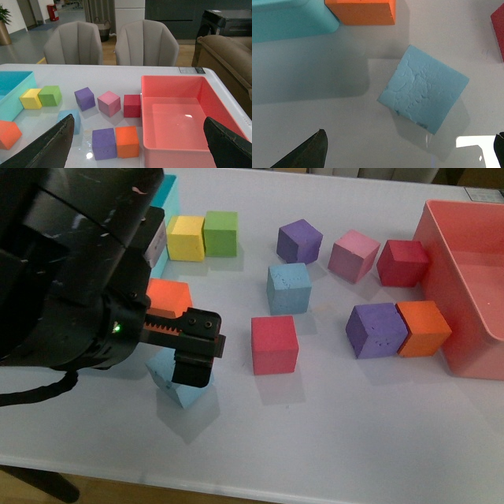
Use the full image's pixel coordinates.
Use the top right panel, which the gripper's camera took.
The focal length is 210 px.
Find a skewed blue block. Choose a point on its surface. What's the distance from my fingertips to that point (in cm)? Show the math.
Where the fingertips would meet: pixel (408, 138), depth ~ 10.2 cm
Skewed blue block: pixel (423, 91), depth ~ 18.3 cm
Ahead = object depth - fingertip depth = 18.3 - 10.2 = 8.1 cm
Right of the fingertips ~ 2.0 cm
Down from the fingertips ~ -2.4 cm
Straight-line distance = sqrt(ahead**2 + right**2 + down**2) = sqrt(8.1**2 + 2.0**2 + (-2.4)**2) = 8.7 cm
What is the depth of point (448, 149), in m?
0.241
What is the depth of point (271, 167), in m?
0.074
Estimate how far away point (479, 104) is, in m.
0.239
